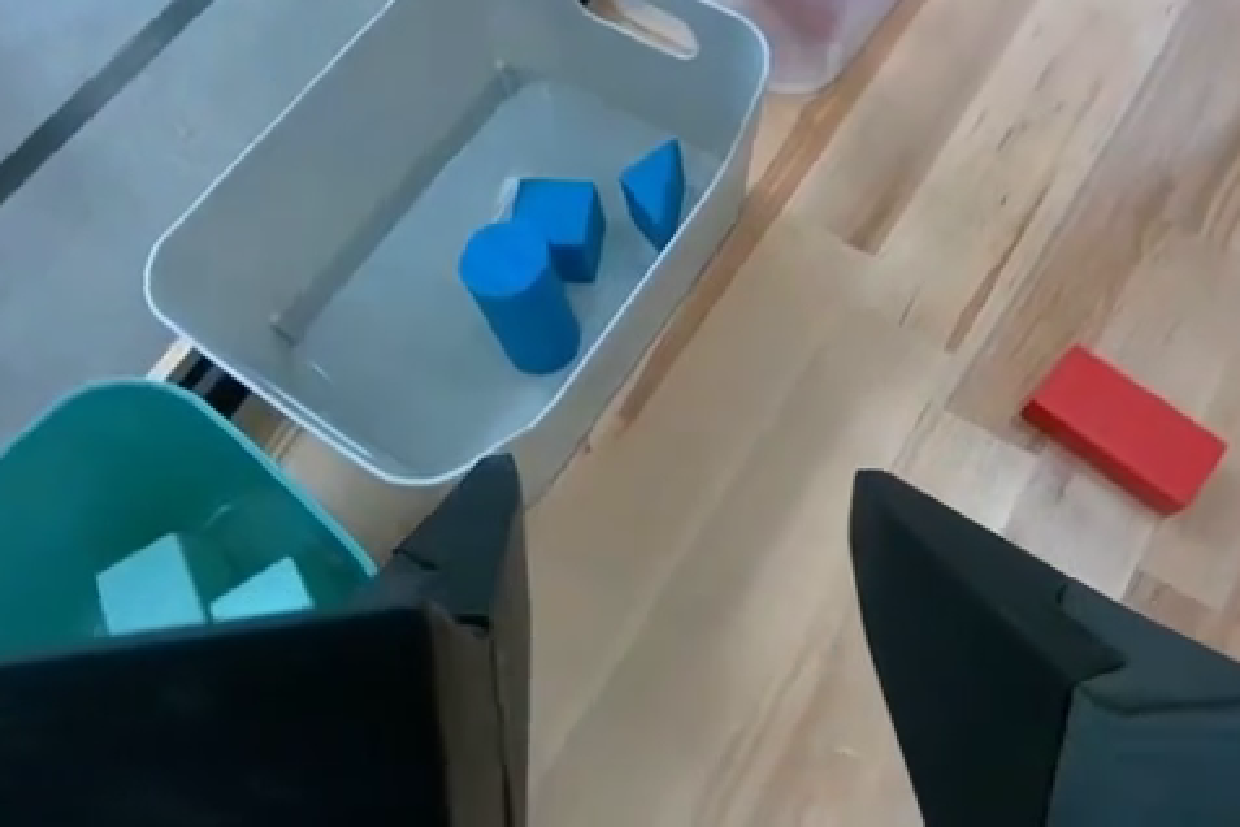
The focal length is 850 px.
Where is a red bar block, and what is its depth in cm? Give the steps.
Location: (1095, 409)
Opposite edges: (1098, 468), (1150, 393)
Size in the image = √((1150 − 1098)² + (468 − 393)²) = 91 px
True size ≈ 3.2 cm
Depth = focal length × true size ÷ size in the image = 850 × 3.2 ÷ 91 = 29.9 cm
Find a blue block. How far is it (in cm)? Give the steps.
Location: (505, 269)
Opposite edges: (487, 319), (558, 275)
Size in the image = √((558 − 487)² + (319 − 275)²) = 84 px
True size ≈ 2.8 cm
Depth = focal length × true size ÷ size in the image = 850 × 2.8 ÷ 84 = 28.3 cm
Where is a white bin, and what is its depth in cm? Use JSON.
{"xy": [487, 87], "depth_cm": 36.7}
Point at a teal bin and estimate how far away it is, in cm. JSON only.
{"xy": [131, 466], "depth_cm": 27.7}
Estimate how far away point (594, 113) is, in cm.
36.8
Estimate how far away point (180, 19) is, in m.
1.569
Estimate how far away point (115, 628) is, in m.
0.269
